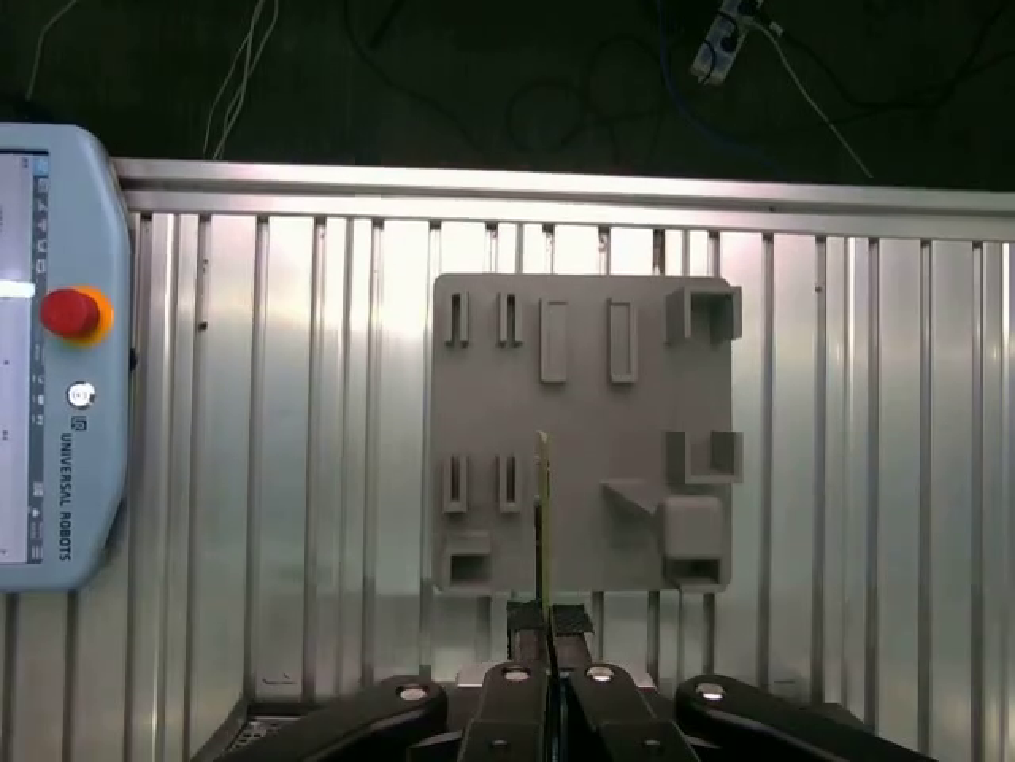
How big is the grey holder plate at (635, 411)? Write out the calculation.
True size ≈ 21.8 cm
Opposite edges: (583, 275), (583, 591)
Apparent size = 591 − 275 = 316 px
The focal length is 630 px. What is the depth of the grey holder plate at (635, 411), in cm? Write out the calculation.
Depth = focal length × true size / apparent size = 630 × 21.8 / 316 = 43.5 cm
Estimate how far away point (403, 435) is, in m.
0.434
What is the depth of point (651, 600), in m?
0.441
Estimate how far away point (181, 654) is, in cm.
42.3
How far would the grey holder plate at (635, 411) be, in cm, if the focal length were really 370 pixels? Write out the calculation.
Depth = focal length × true size / apparent size = 370 × 21.8 / 316 = 25.5 cm
